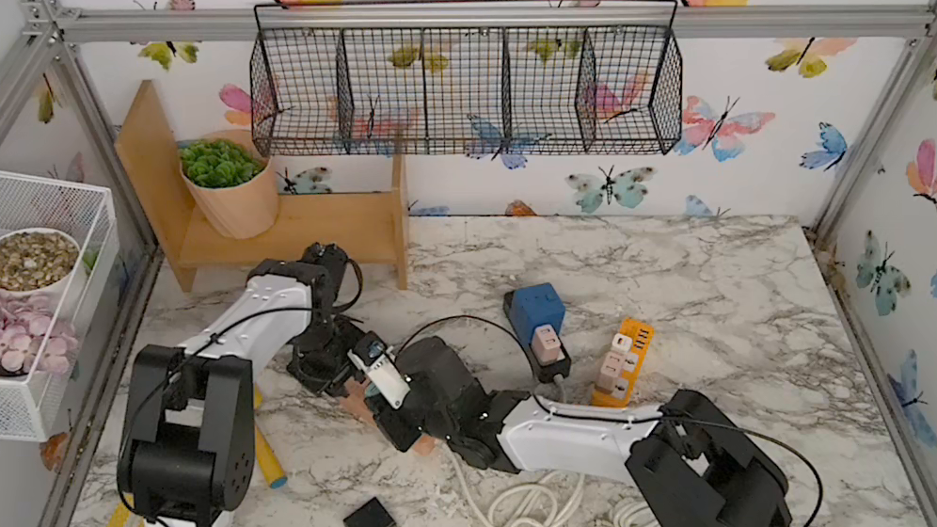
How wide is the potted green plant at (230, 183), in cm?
13.9
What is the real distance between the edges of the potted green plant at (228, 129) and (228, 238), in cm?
16.5
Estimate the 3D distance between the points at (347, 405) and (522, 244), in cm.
42.1
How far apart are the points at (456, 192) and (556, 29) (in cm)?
37.4
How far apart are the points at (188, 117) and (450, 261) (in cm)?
46.8
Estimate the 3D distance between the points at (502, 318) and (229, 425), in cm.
61.8
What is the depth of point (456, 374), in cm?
75.9
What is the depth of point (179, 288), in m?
1.140
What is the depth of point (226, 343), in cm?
60.6
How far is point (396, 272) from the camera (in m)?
1.123
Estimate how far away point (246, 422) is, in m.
0.577
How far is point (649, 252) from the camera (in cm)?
120.7
